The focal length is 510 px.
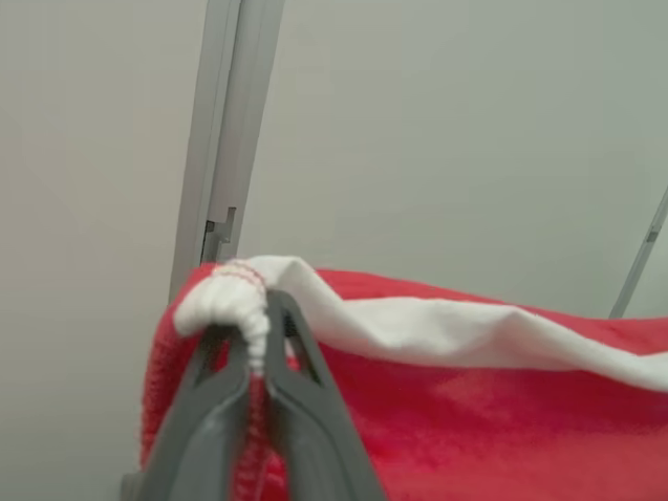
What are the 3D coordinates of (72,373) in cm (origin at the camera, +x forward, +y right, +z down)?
(39.7, -21.4, 10.1)

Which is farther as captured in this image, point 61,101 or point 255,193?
point 255,193

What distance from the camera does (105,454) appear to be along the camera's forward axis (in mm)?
449

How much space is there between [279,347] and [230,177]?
38.5cm

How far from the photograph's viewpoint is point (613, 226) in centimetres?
106.5

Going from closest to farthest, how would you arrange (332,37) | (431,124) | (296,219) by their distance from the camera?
(332,37) → (296,219) → (431,124)

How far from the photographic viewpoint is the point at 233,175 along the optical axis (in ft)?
1.479

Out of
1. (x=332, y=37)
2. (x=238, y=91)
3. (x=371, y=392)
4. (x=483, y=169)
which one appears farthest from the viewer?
(x=483, y=169)

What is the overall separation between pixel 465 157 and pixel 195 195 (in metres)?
0.373

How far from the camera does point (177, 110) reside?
1.283 ft

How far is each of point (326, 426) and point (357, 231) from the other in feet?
1.699

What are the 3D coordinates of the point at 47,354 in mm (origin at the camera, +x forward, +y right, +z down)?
(376, -224, 82)

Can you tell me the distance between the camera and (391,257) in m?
0.645

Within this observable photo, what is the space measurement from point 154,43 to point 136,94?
38mm

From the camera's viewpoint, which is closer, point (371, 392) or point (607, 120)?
point (371, 392)

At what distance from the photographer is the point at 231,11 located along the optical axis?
1.297 feet

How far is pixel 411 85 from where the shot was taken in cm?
56.1

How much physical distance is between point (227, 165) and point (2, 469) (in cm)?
31.5

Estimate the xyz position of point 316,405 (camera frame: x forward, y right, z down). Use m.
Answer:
(0.073, -0.003, 0.022)

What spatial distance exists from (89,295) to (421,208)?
0.407m

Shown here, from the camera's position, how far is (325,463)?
0.216ft

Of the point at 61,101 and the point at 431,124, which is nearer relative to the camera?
the point at 61,101

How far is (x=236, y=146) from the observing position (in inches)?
17.43
